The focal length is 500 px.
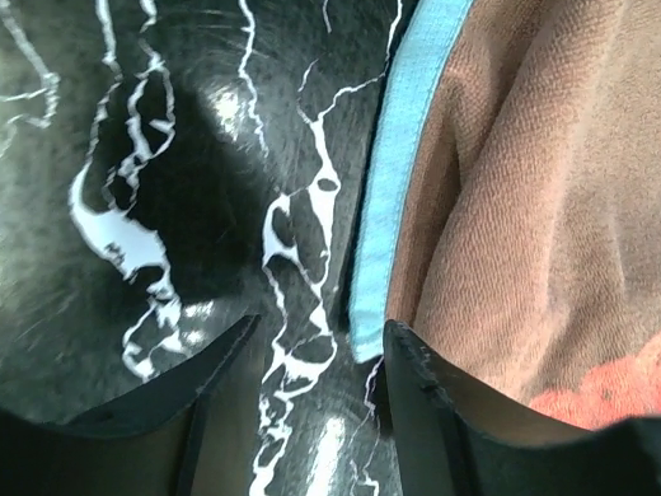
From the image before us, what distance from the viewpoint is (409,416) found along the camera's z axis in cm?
10.5

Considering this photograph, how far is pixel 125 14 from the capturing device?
0.124 metres

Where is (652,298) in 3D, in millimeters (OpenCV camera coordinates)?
(128, 20, 195)

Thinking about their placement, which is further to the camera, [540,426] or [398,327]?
[398,327]

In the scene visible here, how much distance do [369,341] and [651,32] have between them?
0.157 metres

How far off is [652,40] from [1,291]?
0.780ft

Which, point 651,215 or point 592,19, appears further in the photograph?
point 651,215

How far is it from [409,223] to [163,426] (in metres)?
0.122

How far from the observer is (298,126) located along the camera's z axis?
15.0 centimetres

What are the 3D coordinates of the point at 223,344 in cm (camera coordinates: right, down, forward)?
(-2.5, 2.3, 11.6)

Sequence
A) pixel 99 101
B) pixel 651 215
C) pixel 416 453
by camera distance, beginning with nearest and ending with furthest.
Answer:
1. pixel 416 453
2. pixel 99 101
3. pixel 651 215

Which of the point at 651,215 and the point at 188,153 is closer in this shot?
the point at 188,153

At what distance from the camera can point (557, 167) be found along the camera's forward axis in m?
0.155

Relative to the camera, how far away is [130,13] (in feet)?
0.407

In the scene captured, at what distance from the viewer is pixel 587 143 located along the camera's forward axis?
0.194 meters

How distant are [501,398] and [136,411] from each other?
6.2 cm

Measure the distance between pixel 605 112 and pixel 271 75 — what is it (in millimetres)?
134

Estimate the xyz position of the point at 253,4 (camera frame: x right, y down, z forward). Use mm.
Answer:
(-21, -65, 134)

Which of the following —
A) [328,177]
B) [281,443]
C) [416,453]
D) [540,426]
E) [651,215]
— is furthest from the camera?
[651,215]

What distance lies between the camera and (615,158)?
20.5 cm

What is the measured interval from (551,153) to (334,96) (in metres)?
0.068

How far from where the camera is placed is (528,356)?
7.18 inches

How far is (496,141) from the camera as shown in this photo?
0.156 metres
